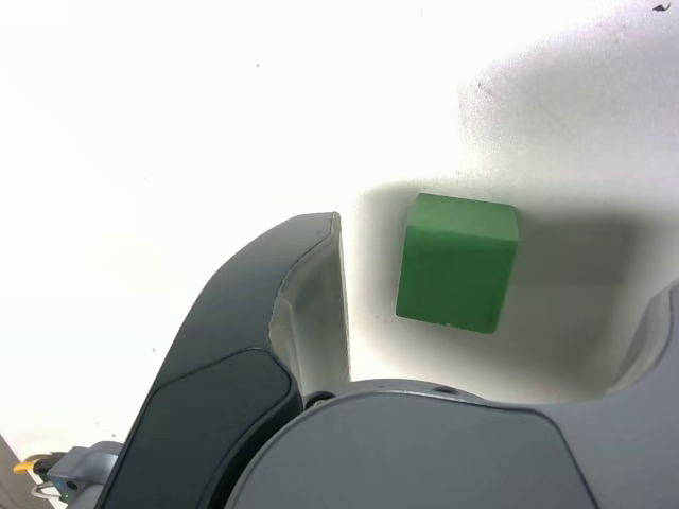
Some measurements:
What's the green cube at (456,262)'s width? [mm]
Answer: 39
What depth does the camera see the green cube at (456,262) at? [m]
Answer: 0.151
